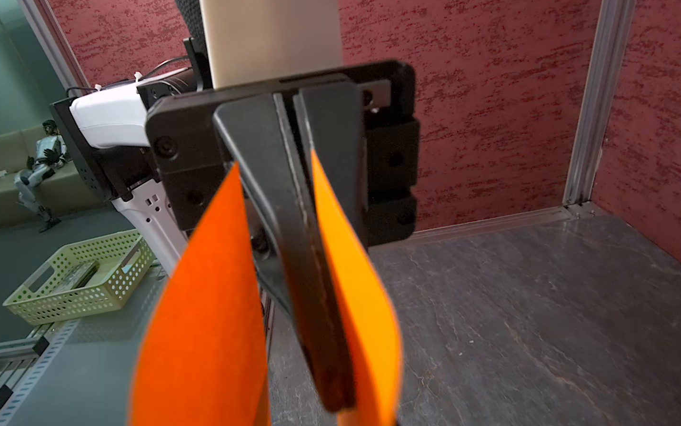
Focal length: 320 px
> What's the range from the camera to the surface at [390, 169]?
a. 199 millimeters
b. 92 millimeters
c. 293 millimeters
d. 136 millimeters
d
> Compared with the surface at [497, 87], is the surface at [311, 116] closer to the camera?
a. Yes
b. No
a
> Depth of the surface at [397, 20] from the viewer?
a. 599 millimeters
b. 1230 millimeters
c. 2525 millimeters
a
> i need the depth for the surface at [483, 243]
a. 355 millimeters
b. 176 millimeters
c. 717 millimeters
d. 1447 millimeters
c
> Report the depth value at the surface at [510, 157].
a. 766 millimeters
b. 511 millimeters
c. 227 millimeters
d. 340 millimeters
a
